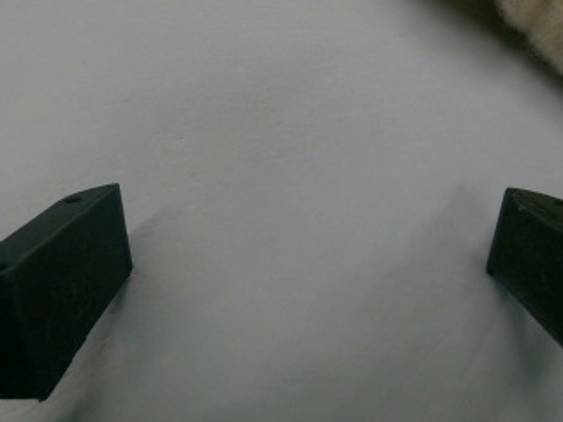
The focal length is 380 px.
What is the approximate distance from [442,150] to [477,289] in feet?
0.14

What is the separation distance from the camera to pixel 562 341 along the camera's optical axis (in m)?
0.07

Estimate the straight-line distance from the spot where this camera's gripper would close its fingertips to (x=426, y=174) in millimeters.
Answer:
37

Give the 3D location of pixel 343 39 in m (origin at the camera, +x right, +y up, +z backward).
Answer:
(0.022, 0.059, -0.131)

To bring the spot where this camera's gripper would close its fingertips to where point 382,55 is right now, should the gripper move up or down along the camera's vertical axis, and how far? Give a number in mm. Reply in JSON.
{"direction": "up", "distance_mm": 48}

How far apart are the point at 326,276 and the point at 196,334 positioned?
3.5 cm

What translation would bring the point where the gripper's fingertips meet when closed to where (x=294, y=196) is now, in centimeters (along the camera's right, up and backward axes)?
(-0.2, 0.0, 0.0)

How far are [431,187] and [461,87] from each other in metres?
0.04

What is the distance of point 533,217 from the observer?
0.07 metres

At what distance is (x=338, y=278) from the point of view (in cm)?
9.8

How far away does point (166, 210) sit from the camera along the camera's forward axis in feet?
0.34

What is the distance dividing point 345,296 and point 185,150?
0.203ft

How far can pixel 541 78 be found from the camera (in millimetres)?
126

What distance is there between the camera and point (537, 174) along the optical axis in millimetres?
111

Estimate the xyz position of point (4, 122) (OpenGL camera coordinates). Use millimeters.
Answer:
(-84, 27, -116)

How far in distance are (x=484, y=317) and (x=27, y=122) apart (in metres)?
0.14

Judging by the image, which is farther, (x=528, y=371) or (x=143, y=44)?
(x=143, y=44)

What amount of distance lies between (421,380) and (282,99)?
88mm

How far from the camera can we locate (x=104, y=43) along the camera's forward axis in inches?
5.09

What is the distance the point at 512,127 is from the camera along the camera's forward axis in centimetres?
11.8

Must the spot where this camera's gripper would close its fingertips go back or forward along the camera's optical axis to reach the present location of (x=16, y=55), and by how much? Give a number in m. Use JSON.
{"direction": "forward", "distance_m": 0.019}

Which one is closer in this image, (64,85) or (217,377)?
(217,377)

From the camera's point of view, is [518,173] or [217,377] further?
[518,173]

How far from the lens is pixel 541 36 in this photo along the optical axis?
0.12 metres

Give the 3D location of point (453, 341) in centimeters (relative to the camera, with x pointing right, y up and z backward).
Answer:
(4.2, -3.2, -9.2)
